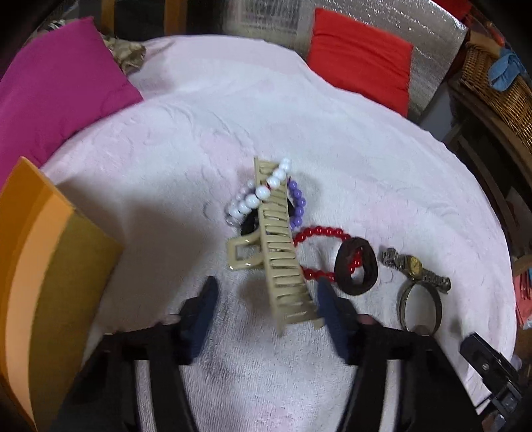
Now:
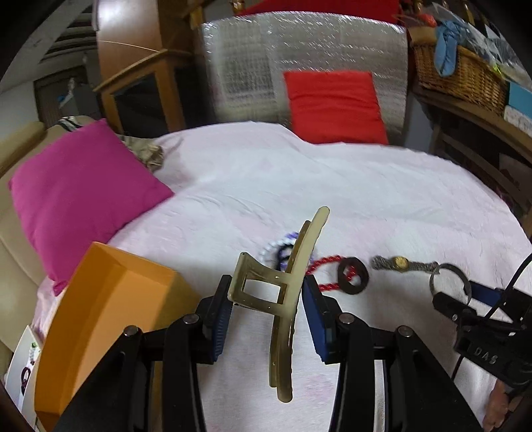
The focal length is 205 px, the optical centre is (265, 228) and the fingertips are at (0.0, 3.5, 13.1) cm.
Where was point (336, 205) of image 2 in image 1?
[347, 158]
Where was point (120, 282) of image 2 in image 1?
[37, 219]
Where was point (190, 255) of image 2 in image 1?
[130, 180]
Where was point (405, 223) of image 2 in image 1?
[426, 214]
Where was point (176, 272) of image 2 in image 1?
[80, 211]
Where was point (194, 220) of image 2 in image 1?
[152, 132]
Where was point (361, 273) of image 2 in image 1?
[369, 267]
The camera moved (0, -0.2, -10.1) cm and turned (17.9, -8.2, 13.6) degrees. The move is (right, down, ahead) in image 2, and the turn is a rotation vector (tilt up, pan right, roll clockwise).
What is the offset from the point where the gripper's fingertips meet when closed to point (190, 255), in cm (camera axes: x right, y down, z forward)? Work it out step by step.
Same point in image 1: (130, 180)
Lens distortion: too large to triangulate
Depth by eye ~ 29.2 cm
Right of the camera ~ -11.3 cm
Down from the camera ~ 4.1 cm
Offset = (right, down, depth) - fingertips = (-11.3, 4.1, 29.2) - (0.0, 3.5, 13.1) = (-11.3, 0.6, 16.1) cm
Would closing now pinch that exact spot? no
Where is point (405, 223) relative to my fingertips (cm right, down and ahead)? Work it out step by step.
Same point in image 1: (426, 214)
Lens distortion: too large to triangulate
Depth by eye ~ 27.2 cm
Right of the camera ~ 22.4 cm
Down from the camera ~ -0.8 cm
Offset = (right, down, depth) - fingertips = (22.4, -0.8, 27.2) - (0.0, 3.5, 13.1) = (22.4, -4.3, 14.1) cm
Would closing now pinch that exact spot? no
